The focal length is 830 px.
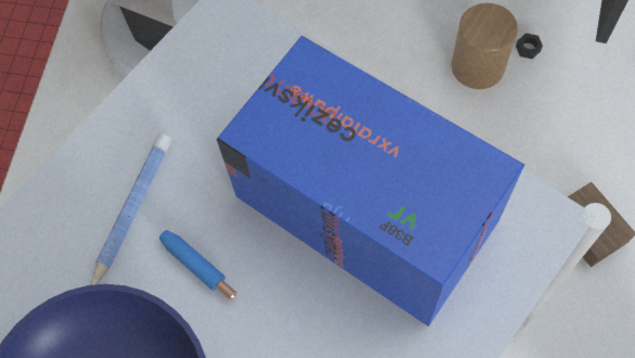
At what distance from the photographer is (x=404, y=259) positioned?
351mm

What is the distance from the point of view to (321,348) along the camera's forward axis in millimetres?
410

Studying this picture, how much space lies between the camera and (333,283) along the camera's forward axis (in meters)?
0.423

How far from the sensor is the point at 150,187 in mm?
447

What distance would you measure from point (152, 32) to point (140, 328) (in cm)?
35.8

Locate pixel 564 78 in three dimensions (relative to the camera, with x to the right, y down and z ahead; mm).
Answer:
(216, -88, 743)

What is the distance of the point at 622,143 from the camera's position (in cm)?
71.7

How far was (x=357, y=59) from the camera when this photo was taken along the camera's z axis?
75.9cm

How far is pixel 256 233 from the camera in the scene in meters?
0.435

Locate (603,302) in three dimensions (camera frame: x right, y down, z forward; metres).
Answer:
(0.221, 0.095, 0.666)

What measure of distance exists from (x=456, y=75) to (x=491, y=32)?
0.063 m

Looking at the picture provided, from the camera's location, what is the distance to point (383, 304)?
1.371 ft
